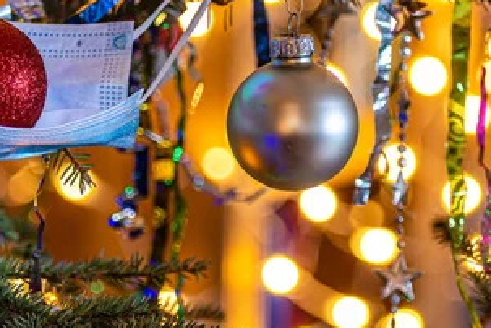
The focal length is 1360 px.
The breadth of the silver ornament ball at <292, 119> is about 5.8 centimeters.
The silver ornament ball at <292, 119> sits 59.9 centimeters from the camera.
